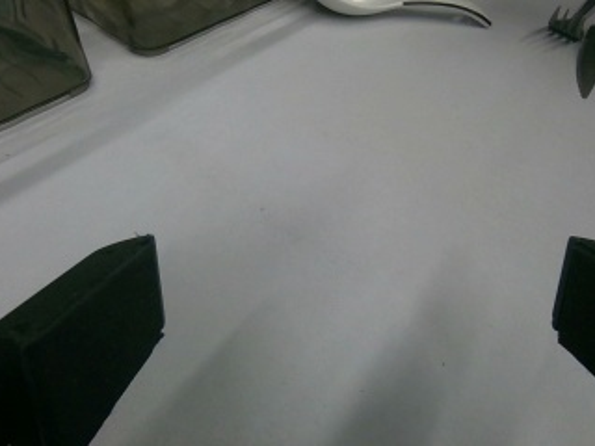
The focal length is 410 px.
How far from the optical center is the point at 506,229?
161 millimetres

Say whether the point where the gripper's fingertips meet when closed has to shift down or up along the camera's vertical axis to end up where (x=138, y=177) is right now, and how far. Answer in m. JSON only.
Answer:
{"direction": "up", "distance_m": 0.025}

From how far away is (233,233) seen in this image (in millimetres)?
146

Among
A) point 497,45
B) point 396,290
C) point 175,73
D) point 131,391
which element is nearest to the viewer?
point 131,391

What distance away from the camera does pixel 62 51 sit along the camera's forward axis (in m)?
0.162

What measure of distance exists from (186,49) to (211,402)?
170 mm

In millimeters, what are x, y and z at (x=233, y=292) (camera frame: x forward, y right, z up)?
(133, -21, -23)

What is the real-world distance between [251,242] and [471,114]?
137 millimetres

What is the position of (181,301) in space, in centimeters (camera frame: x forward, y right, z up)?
(12.9, -3.6, -2.5)

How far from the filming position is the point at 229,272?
137mm

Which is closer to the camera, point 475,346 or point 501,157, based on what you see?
point 475,346

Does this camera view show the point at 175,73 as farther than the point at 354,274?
Yes

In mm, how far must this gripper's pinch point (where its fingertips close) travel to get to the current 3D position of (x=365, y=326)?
32

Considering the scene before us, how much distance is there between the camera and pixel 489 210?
0.544 feet

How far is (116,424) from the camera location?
0.354ft

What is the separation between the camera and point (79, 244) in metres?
0.137

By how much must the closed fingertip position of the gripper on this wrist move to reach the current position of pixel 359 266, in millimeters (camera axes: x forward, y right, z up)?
(31, 6, -8)

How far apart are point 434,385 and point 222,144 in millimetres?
121

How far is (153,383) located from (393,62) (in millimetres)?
196

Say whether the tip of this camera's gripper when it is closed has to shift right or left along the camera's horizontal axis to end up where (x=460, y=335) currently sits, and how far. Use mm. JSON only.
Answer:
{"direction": "right", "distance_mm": 38}

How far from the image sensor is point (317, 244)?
0.482 ft

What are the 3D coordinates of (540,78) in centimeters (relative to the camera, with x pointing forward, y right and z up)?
(23.2, 14.6, 8.7)

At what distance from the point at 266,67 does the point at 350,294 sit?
12.8 centimetres

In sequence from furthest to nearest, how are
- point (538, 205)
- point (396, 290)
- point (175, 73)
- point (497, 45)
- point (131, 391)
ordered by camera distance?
point (497, 45)
point (175, 73)
point (538, 205)
point (396, 290)
point (131, 391)

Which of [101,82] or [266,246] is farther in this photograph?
[101,82]

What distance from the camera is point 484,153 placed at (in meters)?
0.187

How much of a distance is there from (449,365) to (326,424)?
44mm
